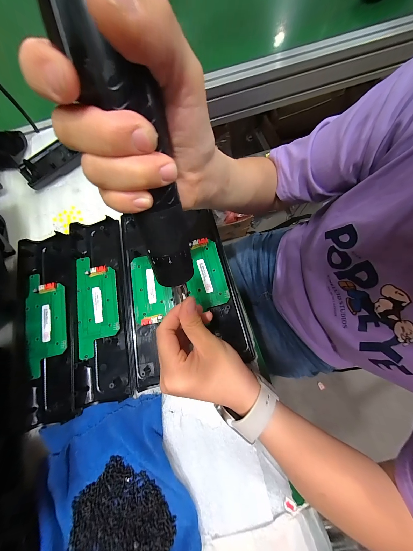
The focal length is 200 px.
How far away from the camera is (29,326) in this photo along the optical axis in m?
0.267

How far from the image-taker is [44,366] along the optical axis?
25.5cm

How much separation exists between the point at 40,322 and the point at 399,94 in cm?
45.7

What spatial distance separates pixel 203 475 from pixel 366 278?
0.295 metres

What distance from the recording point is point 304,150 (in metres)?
0.250

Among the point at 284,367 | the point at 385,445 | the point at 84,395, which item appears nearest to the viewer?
the point at 84,395

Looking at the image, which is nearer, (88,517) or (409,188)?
(409,188)

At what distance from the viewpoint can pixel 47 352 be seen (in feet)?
0.843

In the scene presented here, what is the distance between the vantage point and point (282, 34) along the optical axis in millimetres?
608

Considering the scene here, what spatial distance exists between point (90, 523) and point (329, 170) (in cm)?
46.8

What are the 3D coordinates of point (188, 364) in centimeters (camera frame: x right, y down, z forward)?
(-1.5, 7.5, 16.9)

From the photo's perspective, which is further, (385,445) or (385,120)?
(385,445)

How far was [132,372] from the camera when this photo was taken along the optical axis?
255 mm

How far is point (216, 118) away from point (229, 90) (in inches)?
2.18

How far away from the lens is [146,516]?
0.689 ft

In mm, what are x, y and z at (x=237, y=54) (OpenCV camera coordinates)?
(104, -734, 665)

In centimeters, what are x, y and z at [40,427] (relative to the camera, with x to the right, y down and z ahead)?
(-19.7, 18.0, 23.7)

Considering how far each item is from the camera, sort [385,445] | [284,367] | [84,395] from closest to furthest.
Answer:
[84,395], [284,367], [385,445]

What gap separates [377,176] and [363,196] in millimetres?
23

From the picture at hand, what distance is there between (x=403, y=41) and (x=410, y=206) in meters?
0.514

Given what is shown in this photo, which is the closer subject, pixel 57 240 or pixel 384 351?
pixel 384 351

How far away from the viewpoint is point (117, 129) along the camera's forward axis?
0.296 feet

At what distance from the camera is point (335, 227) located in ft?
0.839
